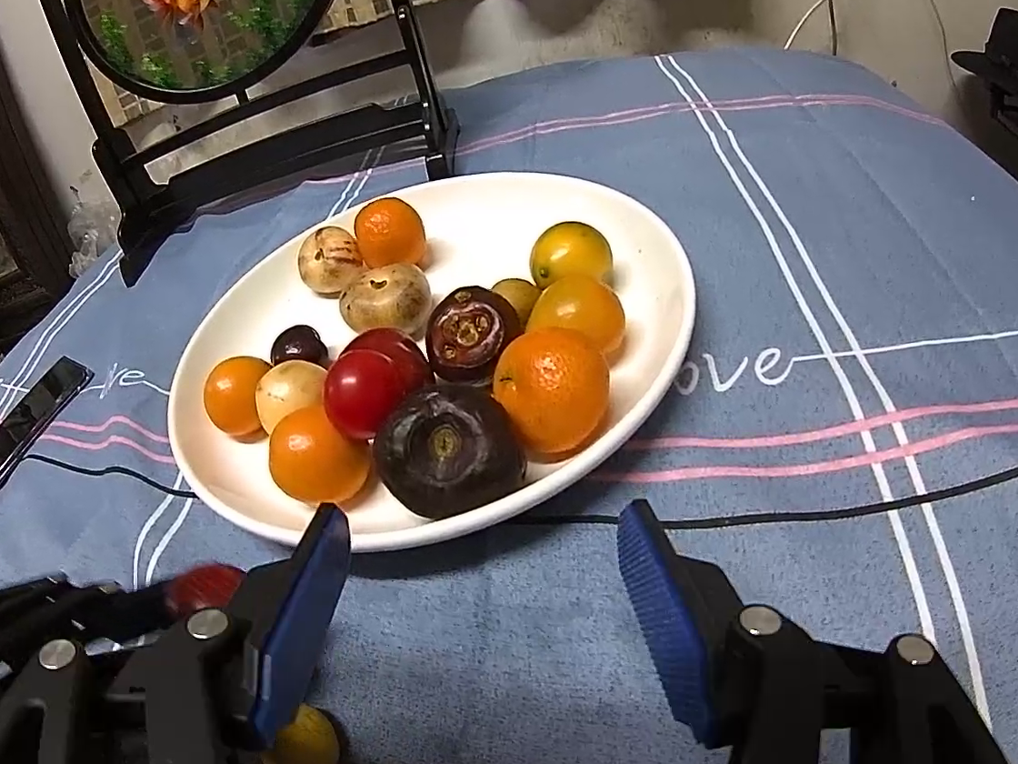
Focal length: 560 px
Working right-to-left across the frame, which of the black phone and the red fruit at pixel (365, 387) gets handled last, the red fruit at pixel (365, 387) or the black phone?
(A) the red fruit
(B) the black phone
(B) the black phone
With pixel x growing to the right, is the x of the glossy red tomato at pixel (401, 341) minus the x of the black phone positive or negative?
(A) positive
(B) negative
(A) positive
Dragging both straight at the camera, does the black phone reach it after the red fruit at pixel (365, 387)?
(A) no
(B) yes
(B) yes
